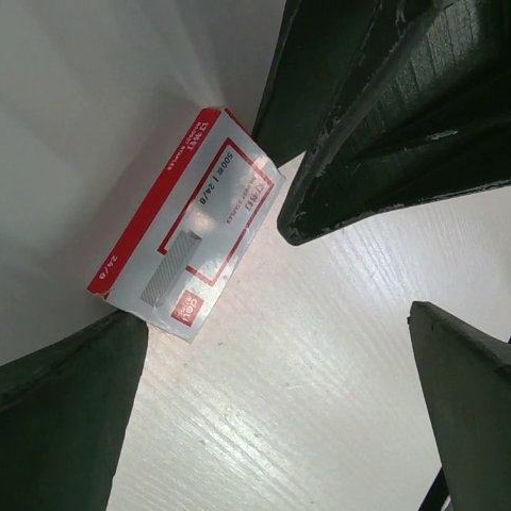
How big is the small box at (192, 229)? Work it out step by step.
Real span ≈ 6.8 cm
Edge pixels: (138, 315), (250, 138)
Apparent span = √((250 − 138)² + (315 − 138)²) = 209 px
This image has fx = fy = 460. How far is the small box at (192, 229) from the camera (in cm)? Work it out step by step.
Depth = focal length × real span / apparent span = 460 × 6.8 / 209 = 15.0 cm
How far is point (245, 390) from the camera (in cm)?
19.5
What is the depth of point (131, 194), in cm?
14.3
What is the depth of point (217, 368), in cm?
18.2
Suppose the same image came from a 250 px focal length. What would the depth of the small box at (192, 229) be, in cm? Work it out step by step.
Depth = focal length × real span / apparent span = 250 × 6.8 / 209 = 8.1 cm
